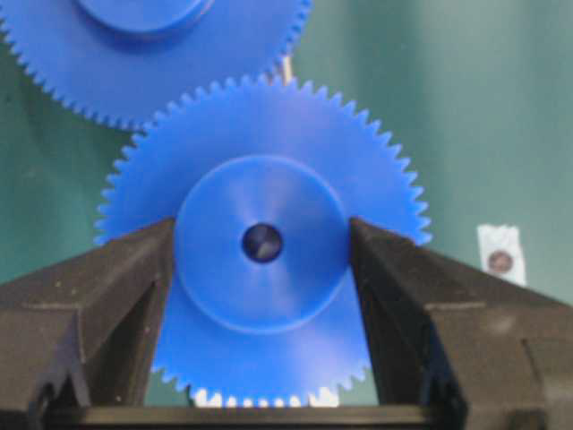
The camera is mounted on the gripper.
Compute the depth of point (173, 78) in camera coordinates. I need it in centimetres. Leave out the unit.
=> 14.0
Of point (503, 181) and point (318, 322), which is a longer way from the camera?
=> point (503, 181)
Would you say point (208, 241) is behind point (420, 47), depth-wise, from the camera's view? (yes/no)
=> No.
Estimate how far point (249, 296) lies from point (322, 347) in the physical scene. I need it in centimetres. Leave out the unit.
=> 2.5
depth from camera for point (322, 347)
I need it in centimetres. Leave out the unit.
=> 15.4
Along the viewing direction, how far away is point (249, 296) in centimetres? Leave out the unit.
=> 14.9
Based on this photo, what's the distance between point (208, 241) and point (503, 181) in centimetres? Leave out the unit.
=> 11.6
